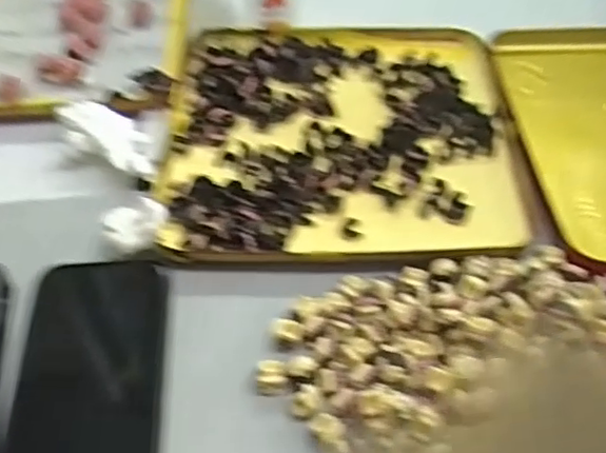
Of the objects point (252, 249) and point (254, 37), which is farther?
point (254, 37)

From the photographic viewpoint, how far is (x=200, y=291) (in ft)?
1.322

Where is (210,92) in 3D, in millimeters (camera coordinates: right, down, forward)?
(-71, -103, 517)

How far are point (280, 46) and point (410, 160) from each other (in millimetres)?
159

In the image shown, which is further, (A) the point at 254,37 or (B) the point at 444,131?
(A) the point at 254,37

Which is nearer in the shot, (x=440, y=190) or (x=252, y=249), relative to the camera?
(x=252, y=249)

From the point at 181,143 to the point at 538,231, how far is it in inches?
9.83

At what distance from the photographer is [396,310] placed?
37.3 centimetres

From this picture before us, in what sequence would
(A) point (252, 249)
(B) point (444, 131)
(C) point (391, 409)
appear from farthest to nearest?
(B) point (444, 131), (A) point (252, 249), (C) point (391, 409)

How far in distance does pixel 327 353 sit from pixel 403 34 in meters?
0.312

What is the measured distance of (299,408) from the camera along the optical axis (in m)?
0.344

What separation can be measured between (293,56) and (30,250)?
247 mm

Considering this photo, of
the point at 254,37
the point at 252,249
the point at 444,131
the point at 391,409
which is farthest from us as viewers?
the point at 254,37

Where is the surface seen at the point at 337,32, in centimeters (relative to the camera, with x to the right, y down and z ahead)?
(2.9, -16.4, 56.7)

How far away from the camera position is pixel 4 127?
1.684 ft

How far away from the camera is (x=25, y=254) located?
1.517ft

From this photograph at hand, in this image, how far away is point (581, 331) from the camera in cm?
35.5

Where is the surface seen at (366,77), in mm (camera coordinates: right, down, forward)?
(51, -119, 538)

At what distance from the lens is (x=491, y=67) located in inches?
21.17

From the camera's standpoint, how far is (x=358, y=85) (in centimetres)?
52.2

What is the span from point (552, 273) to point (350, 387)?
5.72 inches

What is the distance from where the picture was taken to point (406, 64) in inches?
21.34

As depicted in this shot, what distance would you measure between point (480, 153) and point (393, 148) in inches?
2.43
